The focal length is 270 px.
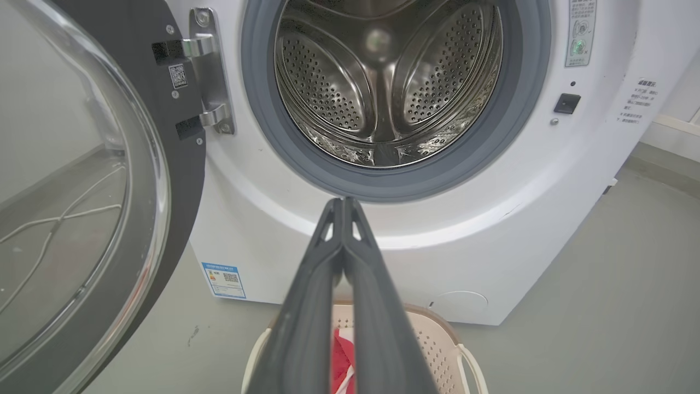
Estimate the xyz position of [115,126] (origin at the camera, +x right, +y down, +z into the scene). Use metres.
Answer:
(-0.168, -0.046, 0.190)

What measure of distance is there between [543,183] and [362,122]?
0.476 metres

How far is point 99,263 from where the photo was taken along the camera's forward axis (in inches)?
9.34

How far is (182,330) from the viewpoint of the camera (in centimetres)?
55.2

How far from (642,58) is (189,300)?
2.738 ft

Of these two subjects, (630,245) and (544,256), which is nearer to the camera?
(544,256)

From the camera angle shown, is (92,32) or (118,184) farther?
(118,184)

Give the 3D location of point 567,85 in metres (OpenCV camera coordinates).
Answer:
(0.248, -0.118, 0.296)

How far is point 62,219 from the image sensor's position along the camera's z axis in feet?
0.689

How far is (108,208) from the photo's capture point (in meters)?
0.234

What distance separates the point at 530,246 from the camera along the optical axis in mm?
418

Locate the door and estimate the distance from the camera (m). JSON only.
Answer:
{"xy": [82, 218], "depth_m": 0.222}

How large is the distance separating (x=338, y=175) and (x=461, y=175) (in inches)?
6.85

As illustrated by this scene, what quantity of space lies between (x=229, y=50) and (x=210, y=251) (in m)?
0.346

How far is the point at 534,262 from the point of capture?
43.9 centimetres

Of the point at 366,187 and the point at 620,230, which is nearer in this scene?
the point at 366,187

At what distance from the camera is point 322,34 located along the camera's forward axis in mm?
620

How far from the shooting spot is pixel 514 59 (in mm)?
300
